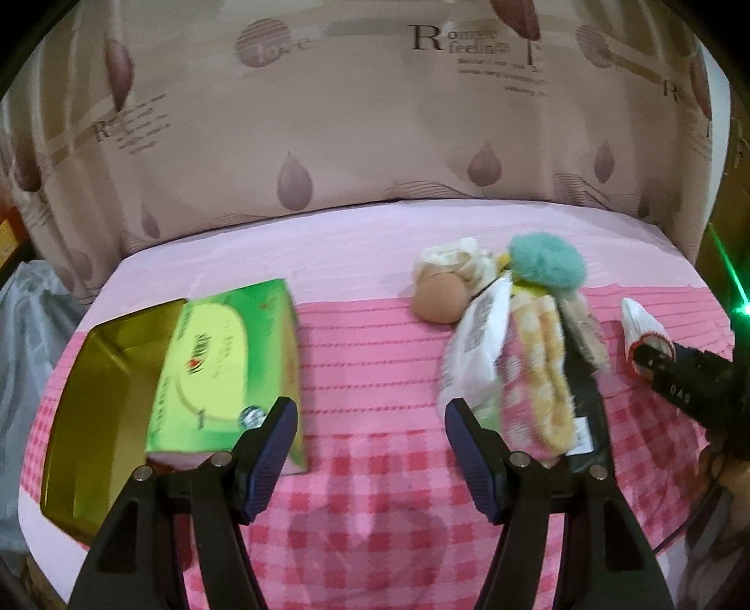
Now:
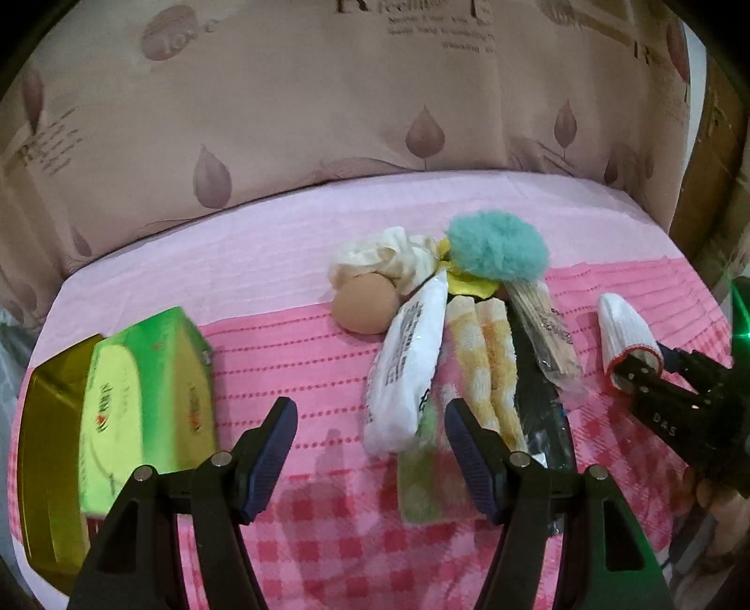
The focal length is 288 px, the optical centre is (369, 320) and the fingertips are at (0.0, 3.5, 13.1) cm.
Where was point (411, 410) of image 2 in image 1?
[488, 368]
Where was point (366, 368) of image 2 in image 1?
[440, 350]
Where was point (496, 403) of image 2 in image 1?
[549, 370]
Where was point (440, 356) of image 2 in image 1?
[507, 335]
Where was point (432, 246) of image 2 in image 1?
[494, 259]
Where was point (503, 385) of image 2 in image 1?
[554, 357]
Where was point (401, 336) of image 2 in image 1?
[475, 319]
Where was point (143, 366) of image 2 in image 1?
[249, 320]
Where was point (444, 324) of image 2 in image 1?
[509, 312]
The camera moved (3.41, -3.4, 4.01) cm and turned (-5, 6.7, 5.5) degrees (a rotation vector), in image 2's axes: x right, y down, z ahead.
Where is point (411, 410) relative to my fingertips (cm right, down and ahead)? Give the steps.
In image 1: (488, 368)
Lens distortion: small
With the camera's turn undone = (488, 368) rotated by (5, -6.7, -5.5) degrees = (452, 332)
Parallax in y = 332 - 410 = -78 px
Pixels from centre = 332 - 320 = 12 px
Depth = (focal length * move down - pixels from centre * move ahead) / parallax = (288 * (-3.4) - 12 * 4.01) / (-78) = (-979.2 - 48.12) / (-78) = -1027.32 / (-78) = 13.2 cm
Right of the camera ≈ 2.0 cm
Down from the camera ≈ 4.3 cm
Offset = (right, down, depth) - fingertips = (2.0, 4.3, 13.2) - (0.0, 3.5, 13.1) = (2.0, 0.8, 0.1) cm
Between the fingers? maybe
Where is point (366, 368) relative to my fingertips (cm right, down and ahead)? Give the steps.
In image 1: (440, 350)
Lens distortion: small
With the camera's turn undone = (440, 350) rotated by (5, -6.7, -5.5) degrees = (406, 319)
Parallax in y = 319 - 368 = -49 px
Pixels from centre = 319 - 320 = -1 px
Depth = (focal length * move down - pixels from centre * move ahead) / parallax = (288 * (-3.4) - (-1) * 4.01) / (-49) = (-979.2 - (-4.01)) / (-49) = -975.19 / (-49) = 19.9 cm
Right of the camera = (x - centre x) * depth / focal length = (366 - 369) * 19.9 / 288 = -0.2 cm
Down from the camera = (y - centre y) * depth / focal length = (368 - 320) * 19.9 / 288 = 3.3 cm
Offset = (right, down, depth) - fingertips = (-0.2, 3.3, 19.9) - (0.0, 3.5, 13.1) = (-0.2, -0.2, 6.8) cm
Between the fingers? no
